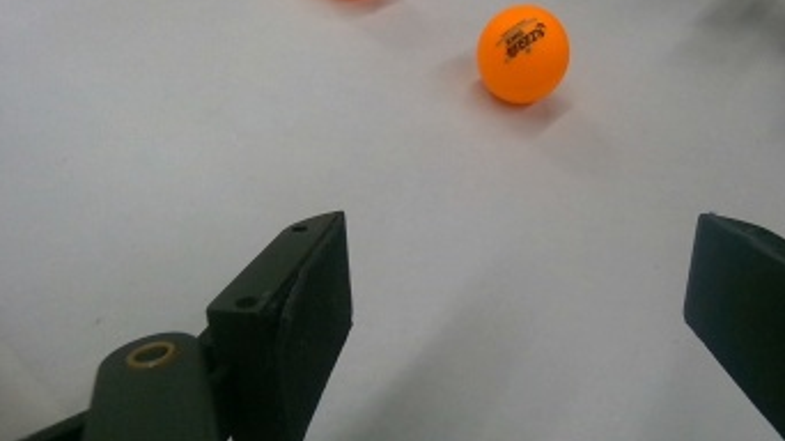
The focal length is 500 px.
Camera distance of the orange ball at pixel (524, 44)? Use a full sentence. -> Looking through the camera, the orange ball at pixel (524, 44) is about 7.8in away.
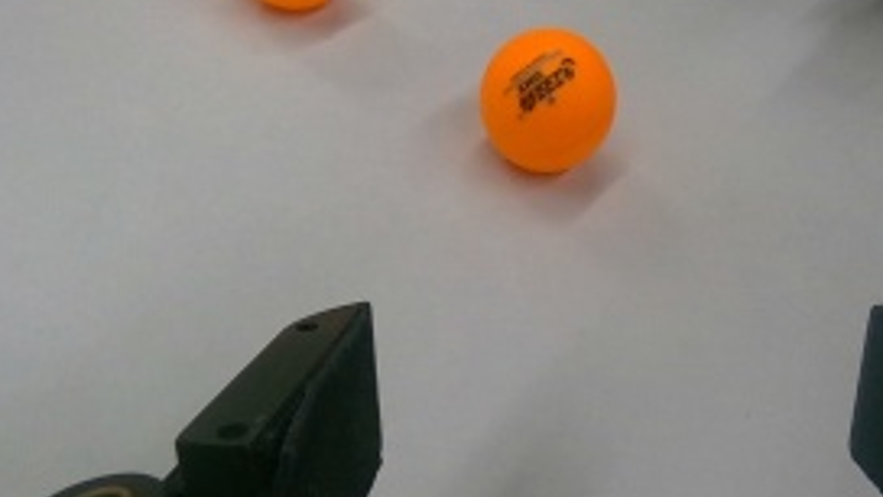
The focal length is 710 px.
Camera distance of the orange ball at pixel (547, 89)? Use a full sentence. -> Looking through the camera, the orange ball at pixel (547, 89) is about 7.4in away.
